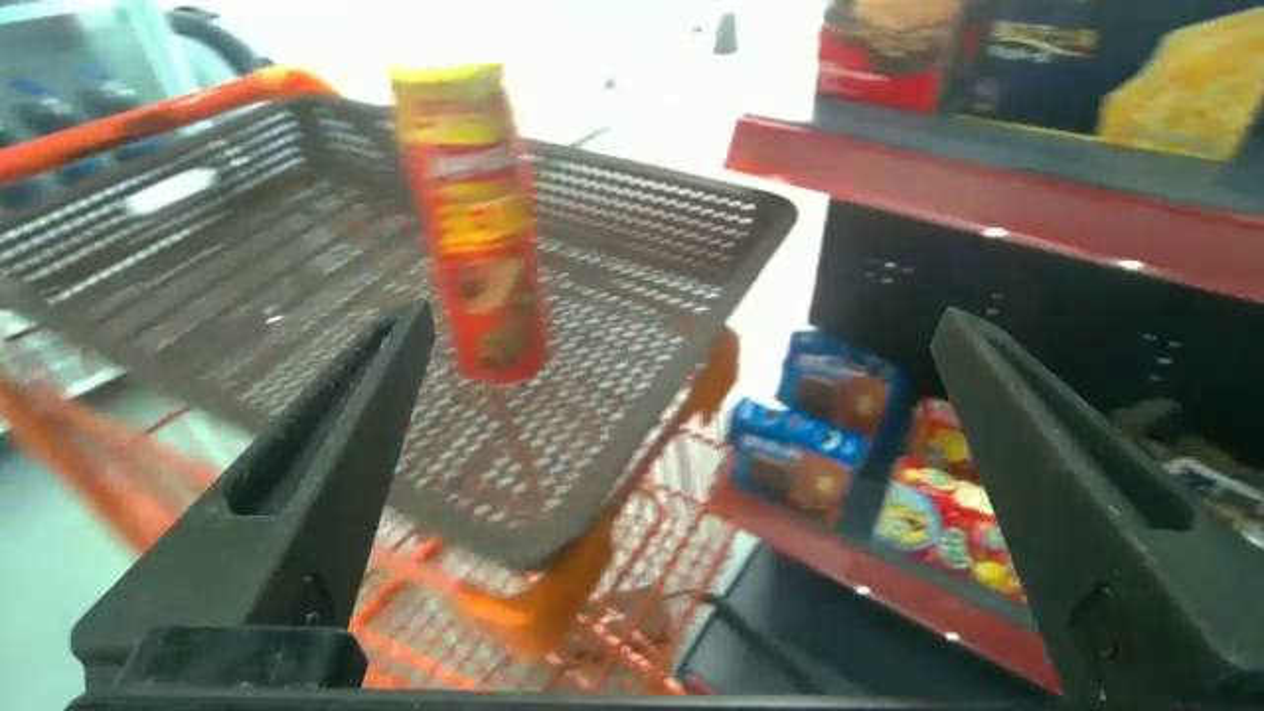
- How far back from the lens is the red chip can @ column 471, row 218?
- 34.9 centimetres
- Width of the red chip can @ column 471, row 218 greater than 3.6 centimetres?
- yep
